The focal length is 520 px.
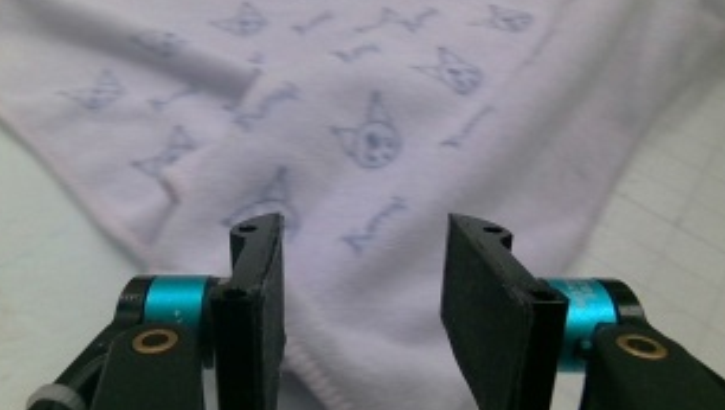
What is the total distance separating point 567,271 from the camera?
215mm

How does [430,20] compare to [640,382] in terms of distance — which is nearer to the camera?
[640,382]

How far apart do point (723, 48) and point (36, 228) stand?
0.369 metres

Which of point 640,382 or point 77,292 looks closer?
point 640,382

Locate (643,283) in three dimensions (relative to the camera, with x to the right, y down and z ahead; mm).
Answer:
(112, 32, 216)

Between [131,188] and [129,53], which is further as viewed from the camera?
[129,53]

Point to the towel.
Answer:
(382,100)

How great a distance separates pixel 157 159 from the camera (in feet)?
0.736

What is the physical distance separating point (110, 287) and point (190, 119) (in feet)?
0.297

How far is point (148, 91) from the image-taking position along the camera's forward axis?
248 millimetres

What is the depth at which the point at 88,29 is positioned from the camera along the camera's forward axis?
0.266m

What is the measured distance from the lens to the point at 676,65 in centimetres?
29.2

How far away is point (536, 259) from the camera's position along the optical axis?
8.31 inches

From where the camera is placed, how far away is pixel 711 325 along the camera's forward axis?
0.682 feet

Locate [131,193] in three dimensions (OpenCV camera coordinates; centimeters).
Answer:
(-9.9, -0.5, 21.3)

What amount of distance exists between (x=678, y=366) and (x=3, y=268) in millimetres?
215

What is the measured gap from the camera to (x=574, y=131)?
24.8cm

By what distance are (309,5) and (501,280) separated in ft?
0.837
